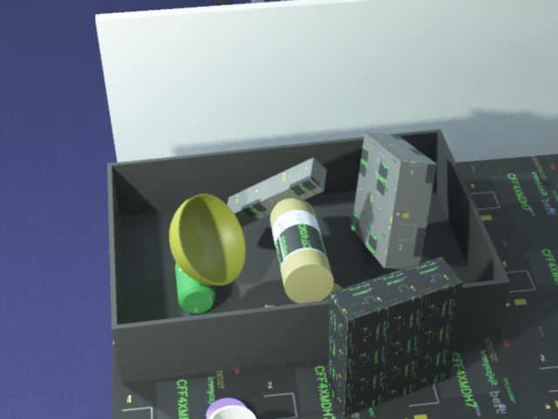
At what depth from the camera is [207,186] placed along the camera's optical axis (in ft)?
6.07

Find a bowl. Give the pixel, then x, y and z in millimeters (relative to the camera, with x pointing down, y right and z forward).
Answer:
[207,241], at (53, -118, 1695)

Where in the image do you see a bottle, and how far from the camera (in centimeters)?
(301, 251), 157.2 centimeters

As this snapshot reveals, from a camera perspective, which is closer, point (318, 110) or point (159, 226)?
point (159, 226)

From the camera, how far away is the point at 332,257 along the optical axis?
1772mm

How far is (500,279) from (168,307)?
1.761 feet

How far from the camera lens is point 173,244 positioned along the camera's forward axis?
1590 mm

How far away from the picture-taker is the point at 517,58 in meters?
2.11

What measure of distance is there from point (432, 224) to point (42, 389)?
1.33 m

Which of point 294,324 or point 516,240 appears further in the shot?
point 516,240

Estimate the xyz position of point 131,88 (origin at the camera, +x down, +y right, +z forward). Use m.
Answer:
(-0.242, -0.296, 2.053)

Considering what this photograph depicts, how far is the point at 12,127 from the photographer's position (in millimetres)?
3617

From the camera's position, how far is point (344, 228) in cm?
182.8

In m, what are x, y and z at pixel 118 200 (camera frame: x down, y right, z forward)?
(-0.016, -0.289, 1.841)

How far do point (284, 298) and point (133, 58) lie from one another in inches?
24.33

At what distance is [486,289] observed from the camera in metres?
1.55

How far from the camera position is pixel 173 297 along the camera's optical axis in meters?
1.71

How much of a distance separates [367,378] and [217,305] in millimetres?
323

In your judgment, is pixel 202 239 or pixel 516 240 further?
pixel 516 240
